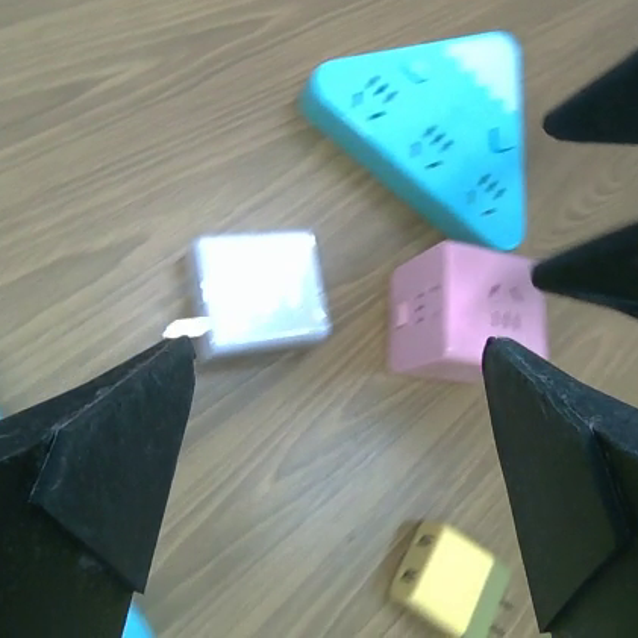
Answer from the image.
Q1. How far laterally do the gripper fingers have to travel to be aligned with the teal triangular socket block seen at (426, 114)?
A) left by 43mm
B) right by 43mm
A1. B)

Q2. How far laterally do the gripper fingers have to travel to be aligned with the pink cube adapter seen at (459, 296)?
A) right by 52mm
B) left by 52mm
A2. A)

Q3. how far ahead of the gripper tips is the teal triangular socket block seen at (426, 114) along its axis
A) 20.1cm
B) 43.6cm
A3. A)

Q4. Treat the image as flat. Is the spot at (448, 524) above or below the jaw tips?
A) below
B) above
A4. A)

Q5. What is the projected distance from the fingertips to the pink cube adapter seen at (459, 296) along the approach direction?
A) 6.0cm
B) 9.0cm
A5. B)

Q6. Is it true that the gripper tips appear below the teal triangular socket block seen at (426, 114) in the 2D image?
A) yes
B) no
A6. A)

